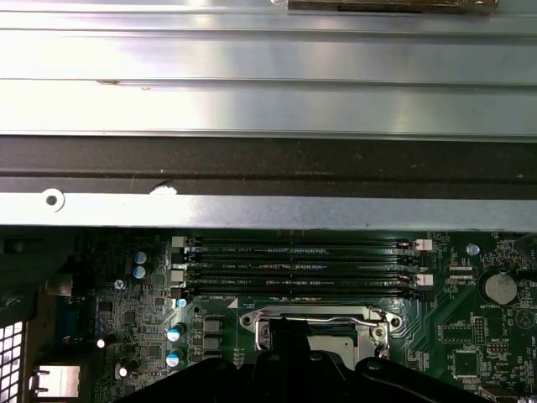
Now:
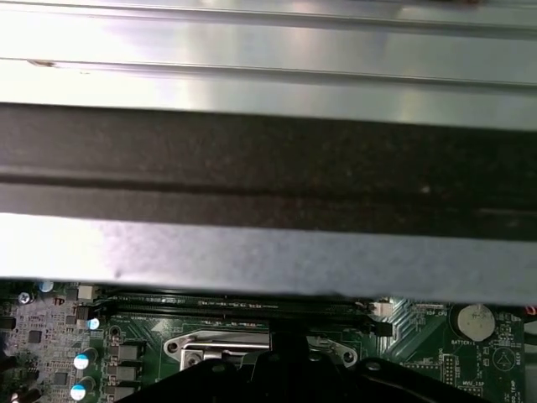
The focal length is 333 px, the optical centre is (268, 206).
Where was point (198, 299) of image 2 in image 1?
[266, 279]
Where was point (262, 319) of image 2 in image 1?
[321, 293]
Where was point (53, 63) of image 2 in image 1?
[117, 81]
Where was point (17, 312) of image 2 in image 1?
[113, 297]
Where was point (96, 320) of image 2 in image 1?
[183, 299]
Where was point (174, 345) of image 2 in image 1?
[248, 319]
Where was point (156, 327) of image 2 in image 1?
[232, 305]
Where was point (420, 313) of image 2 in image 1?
[453, 283]
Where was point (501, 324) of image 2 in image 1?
[521, 290]
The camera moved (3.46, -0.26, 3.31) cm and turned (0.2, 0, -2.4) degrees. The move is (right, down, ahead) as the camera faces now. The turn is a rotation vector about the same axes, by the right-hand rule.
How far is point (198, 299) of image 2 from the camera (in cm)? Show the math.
In image 1: (266, 279)
Lens distortion: small
Corrected for the turn = (266, 279) rotated by (-0.2, 0, 2.4) degrees = (263, 280)
Disparity in x = 263 − 198 = 65 px
Pixels from centre = 263 − 268 = -5 px
Depth = (focal length × move right − pixels from centre × move ahead) ÷ disparity = (333 × 3.46 − (-5) × 3.31) ÷ 65 = (1152.18 − (-16.55)) ÷ 65 = 1168.73 ÷ 65 = 18.0 cm
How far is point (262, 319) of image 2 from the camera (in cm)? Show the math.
In image 1: (321, 293)
Lens distortion: small
Corrected for the turn = (321, 293) rotated by (-0.2, 0, 2.4) degrees = (317, 296)
Disparity in x = 317 − 262 = 55 px
Pixels from centre = 317 − 268 = 49 px
Depth = (focal length × move right − pixels from centre × move ahead) ÷ disparity = (333 × 3.46 − 49 × 3.31) ÷ 55 = (1152.18 − 162.19) ÷ 55 = 989.99 ÷ 55 = 18.0 cm
